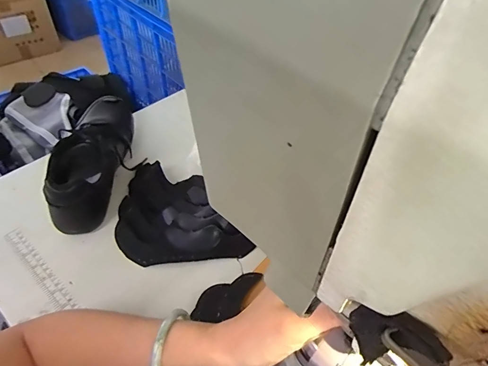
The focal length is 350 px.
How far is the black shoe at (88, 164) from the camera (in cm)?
55.0
